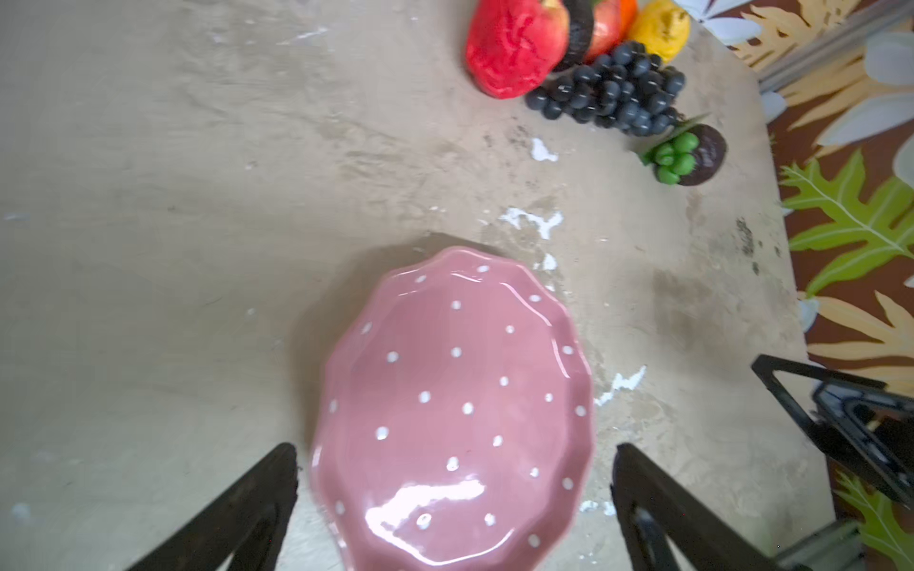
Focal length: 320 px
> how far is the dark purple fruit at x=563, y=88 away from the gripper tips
It's 289 mm.
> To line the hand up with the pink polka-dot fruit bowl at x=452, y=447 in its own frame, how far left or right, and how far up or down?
It's 1 mm to the left and 97 mm down.
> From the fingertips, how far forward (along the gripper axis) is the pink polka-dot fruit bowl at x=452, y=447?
80 mm in the pointing direction.
